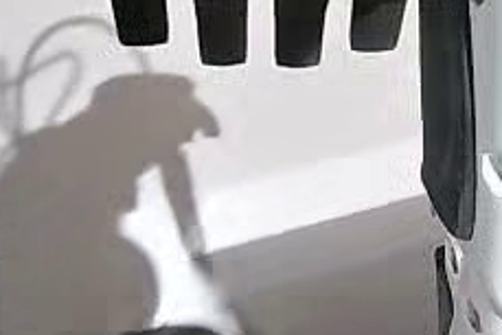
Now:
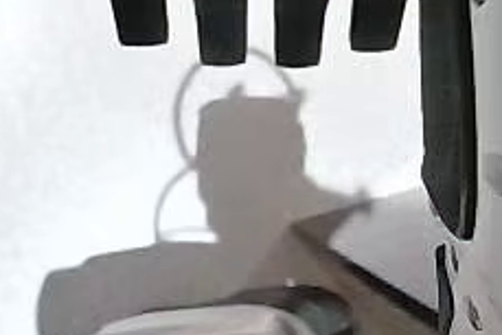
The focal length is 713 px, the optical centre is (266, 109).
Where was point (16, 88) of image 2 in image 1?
out of view
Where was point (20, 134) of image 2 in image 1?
out of view
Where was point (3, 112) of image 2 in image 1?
out of view
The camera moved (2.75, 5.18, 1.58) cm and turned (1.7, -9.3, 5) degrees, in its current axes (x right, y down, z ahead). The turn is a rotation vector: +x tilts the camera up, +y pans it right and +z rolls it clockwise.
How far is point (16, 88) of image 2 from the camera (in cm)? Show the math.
Same point in image 1: out of view, so can't triangulate
Depth by eye ~ 57.7 cm
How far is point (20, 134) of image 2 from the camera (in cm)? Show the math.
Same point in image 1: out of view, so can't triangulate
Depth by eye ~ 57.2 cm
